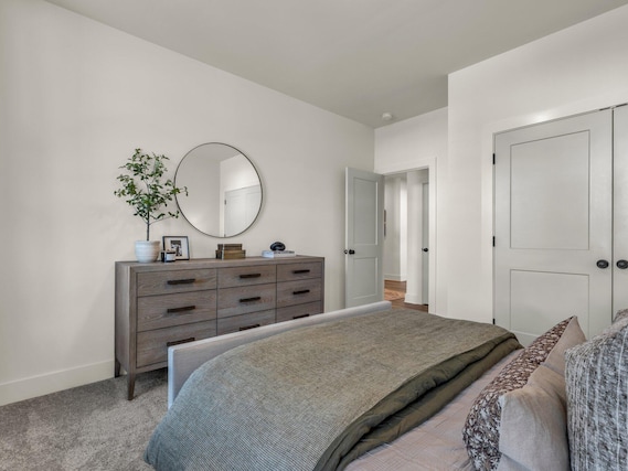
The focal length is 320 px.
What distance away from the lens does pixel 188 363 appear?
1.38m

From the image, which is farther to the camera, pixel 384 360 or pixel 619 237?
pixel 619 237

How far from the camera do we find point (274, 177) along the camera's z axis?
3.61 metres

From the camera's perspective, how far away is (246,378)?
3.54 ft

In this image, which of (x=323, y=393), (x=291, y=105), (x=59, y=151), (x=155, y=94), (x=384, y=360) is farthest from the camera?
(x=291, y=105)

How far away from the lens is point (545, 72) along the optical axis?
268cm

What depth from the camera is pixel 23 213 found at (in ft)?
6.97

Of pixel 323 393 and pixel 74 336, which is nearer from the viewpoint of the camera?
pixel 323 393

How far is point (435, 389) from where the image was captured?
3.54ft

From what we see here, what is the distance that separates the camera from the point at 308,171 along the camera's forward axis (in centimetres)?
396

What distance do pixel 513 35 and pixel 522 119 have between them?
65cm

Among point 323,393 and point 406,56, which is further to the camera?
point 406,56

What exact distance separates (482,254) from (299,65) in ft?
8.03

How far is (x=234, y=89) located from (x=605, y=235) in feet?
11.0

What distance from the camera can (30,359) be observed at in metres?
2.14

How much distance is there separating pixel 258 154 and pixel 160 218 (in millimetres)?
1257

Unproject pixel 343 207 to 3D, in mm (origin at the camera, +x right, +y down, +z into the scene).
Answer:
(393, -372, 4379)

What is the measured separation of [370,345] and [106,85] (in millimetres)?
2689

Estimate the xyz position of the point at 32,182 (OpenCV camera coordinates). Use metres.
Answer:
(-1.93, -0.36, 2.16)

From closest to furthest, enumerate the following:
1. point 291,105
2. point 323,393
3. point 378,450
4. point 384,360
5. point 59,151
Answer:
point 378,450, point 323,393, point 384,360, point 59,151, point 291,105

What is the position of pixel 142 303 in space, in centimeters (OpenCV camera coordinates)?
(-116, 46, 215)

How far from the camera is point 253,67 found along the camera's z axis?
3093 mm

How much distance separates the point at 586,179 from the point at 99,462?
11.6ft
